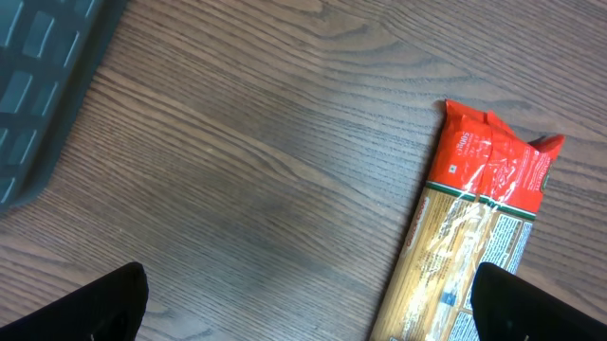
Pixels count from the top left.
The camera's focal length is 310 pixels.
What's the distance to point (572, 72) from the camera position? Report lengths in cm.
24.9 cm

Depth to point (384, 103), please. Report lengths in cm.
25.2 cm

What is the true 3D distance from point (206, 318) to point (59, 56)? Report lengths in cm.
22.3 cm

